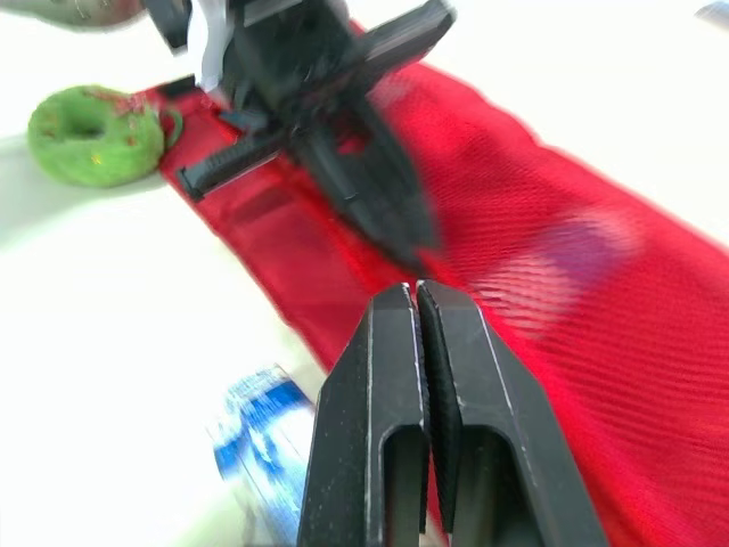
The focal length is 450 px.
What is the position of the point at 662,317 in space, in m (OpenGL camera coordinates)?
(0.106, -0.018, -0.158)

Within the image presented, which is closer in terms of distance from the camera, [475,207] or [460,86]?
[475,207]

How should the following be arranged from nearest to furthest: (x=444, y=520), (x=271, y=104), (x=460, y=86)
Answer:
(x=444, y=520) → (x=271, y=104) → (x=460, y=86)

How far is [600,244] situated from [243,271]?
0.14 meters

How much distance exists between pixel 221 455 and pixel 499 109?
20.0 centimetres

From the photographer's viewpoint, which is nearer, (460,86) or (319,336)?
(319,336)

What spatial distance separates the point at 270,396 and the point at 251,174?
110mm

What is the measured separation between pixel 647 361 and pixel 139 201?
21.5 cm

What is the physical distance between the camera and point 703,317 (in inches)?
6.28

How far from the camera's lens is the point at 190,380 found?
5.99 inches

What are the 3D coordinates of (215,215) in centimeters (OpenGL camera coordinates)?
(-6.6, 2.2, -19.1)

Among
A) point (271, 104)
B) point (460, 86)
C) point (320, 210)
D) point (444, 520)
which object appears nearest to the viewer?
point (444, 520)

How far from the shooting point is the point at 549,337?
151 millimetres

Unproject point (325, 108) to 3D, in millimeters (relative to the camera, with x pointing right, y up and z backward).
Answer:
(-16, 58, -161)

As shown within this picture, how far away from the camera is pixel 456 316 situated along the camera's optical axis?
74mm

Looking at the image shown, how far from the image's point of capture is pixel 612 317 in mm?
157

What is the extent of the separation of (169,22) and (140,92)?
7.6 centimetres

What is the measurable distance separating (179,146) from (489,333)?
0.647ft

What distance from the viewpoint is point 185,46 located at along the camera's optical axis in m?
0.17

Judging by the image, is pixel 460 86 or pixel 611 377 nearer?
pixel 611 377

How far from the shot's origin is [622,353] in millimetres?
149

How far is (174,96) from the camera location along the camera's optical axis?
23.3 centimetres

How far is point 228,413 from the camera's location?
5.09 inches
